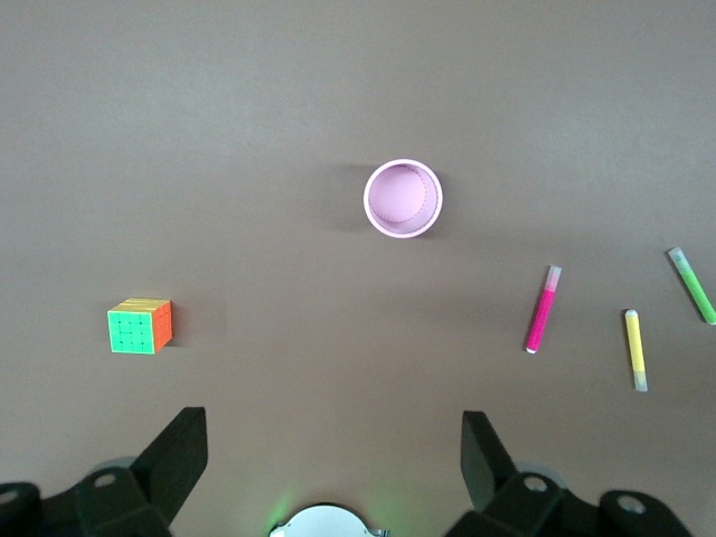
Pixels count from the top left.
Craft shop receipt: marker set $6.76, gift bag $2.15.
camera to the surface at [442, 244] distance pls
Answer in cm. Format: JSON
Answer:
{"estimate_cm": 61}
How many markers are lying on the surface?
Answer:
Three markers
Report the depth value at the pink cup @ [404, 198]. Answer in cm. Format: JSON
Answer:
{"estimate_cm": 59}
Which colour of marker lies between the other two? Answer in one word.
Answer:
Yellow
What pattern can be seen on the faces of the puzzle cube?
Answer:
Its faces are divided into a grid of small coloured squares.
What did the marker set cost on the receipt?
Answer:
$6.76
Given the surface at [152, 152] and the surface at [149, 468], return the one farther from the camera. Format: JSON
Answer:
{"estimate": "surface at [152, 152]"}
Find the distance between the surface at [379, 123] and the camera. Answer in cm. Format: JSON
Answer:
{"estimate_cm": 57}
